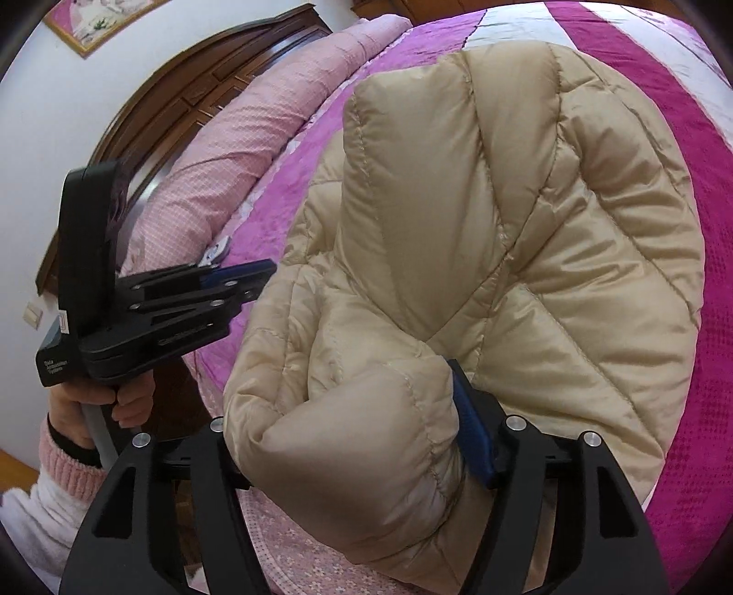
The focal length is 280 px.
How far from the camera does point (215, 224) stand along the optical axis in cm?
60.6

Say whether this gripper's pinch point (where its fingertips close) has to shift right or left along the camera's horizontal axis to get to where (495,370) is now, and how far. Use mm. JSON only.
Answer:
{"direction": "right", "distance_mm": 56}

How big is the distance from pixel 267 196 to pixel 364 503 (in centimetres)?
62.5

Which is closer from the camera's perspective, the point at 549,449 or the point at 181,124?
the point at 549,449

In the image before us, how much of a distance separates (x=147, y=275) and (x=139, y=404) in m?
0.094

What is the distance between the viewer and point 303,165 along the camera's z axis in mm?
546

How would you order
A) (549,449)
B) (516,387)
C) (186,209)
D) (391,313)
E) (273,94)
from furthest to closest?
(273,94)
(186,209)
(391,313)
(516,387)
(549,449)

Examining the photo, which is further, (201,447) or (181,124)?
(181,124)

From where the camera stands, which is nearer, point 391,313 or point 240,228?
point 391,313

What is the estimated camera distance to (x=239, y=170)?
609 mm

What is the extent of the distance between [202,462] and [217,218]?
2.226ft

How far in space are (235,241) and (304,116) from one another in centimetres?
46.4

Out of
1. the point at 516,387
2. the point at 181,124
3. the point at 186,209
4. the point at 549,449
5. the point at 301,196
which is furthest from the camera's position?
the point at 181,124

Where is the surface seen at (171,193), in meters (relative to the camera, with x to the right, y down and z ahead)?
(-0.475, -0.261, 0.543)

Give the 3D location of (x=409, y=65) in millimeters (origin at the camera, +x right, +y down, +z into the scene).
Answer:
(123, -639, 567)

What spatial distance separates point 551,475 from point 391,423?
54 millimetres

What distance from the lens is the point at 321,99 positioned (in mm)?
729

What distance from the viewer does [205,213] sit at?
572mm

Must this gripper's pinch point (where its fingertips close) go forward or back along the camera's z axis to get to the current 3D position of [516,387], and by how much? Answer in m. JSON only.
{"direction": "back", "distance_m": 0.027}

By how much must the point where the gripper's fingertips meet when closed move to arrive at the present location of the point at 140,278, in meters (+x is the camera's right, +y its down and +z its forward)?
(-0.162, -0.052, 0.027)

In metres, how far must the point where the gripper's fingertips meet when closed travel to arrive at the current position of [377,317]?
0.029

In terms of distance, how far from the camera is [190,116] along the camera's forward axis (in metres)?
0.826

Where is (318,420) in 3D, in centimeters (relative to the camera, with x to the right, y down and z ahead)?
(-1.1, 3.0, 6.6)

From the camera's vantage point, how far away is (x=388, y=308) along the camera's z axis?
0.136 metres

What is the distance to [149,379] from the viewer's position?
0.479 ft

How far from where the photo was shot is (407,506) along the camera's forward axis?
6.9cm
